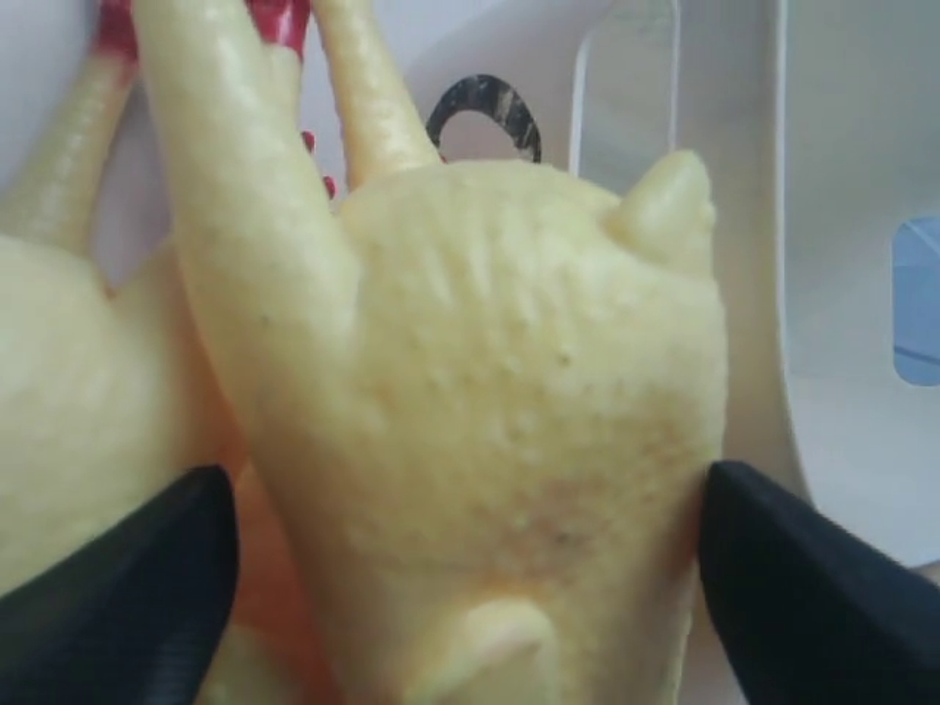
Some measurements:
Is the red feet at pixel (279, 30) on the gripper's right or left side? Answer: Left.
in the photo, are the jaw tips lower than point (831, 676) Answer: No.
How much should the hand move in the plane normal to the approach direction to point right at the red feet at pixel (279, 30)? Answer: Left 3.9 centimetres, up 7.6 centimetres.
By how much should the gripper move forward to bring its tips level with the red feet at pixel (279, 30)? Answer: 6.7 centimetres.
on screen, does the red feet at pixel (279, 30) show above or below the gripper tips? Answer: Above.
